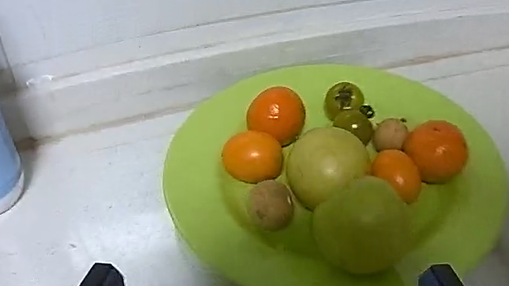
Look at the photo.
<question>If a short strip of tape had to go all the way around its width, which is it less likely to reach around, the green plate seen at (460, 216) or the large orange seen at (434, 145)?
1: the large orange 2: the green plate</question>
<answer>2</answer>
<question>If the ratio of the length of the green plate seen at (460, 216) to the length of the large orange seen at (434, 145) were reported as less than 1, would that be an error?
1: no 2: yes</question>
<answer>2</answer>
